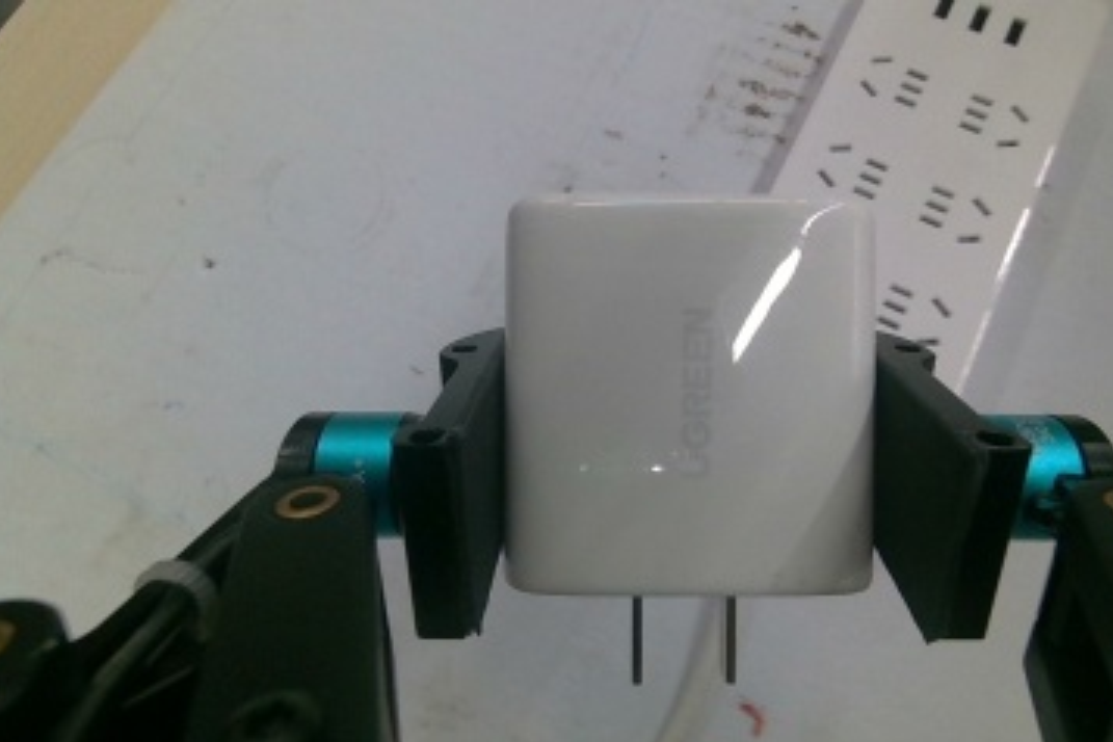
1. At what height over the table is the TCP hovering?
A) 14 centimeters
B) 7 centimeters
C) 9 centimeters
A
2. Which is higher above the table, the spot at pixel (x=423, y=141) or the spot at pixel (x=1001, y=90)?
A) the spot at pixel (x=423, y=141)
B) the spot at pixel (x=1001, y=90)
B
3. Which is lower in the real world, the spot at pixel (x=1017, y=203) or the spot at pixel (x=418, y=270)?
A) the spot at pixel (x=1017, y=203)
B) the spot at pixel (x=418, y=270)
B
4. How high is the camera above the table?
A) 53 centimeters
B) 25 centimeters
B
